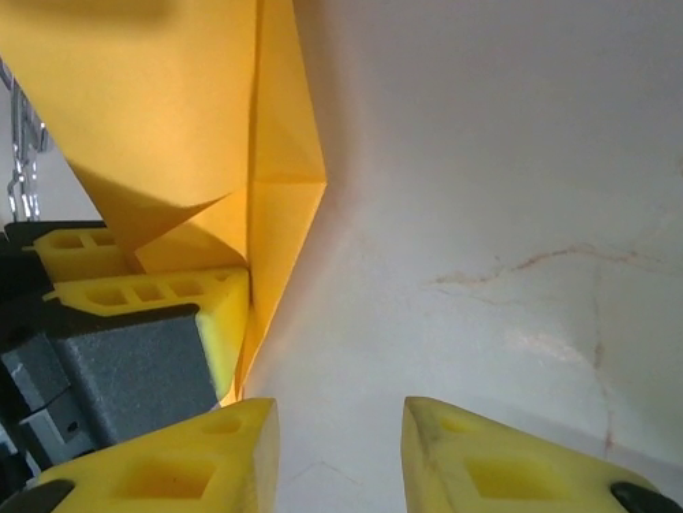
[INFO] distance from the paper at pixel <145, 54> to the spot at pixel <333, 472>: 14 centimetres.
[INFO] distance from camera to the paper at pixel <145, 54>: 12 centimetres.
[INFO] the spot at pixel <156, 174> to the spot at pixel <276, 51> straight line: 5 centimetres.
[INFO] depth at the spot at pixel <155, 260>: 16 centimetres.
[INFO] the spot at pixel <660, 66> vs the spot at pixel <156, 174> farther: The spot at pixel <156, 174>.
